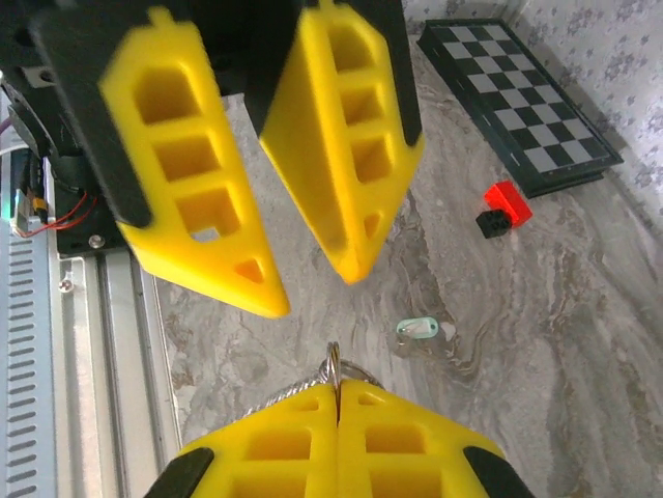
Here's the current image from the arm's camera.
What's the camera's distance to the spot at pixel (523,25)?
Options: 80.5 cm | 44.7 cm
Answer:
80.5 cm
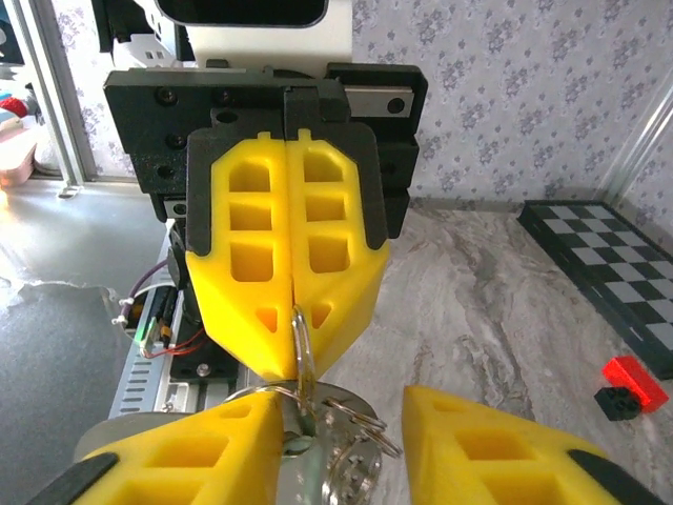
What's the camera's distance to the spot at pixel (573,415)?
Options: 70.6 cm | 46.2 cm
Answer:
46.2 cm
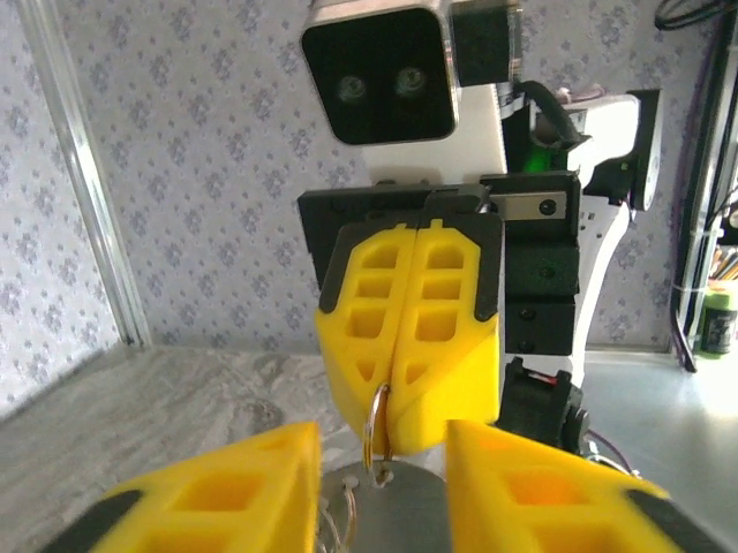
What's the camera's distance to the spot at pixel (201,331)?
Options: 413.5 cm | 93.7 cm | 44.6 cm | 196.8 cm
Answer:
93.7 cm
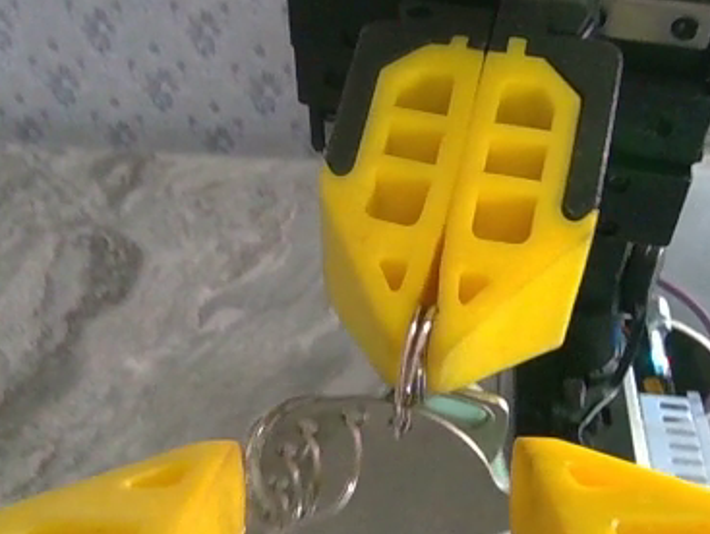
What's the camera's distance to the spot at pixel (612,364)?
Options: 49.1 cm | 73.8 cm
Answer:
49.1 cm
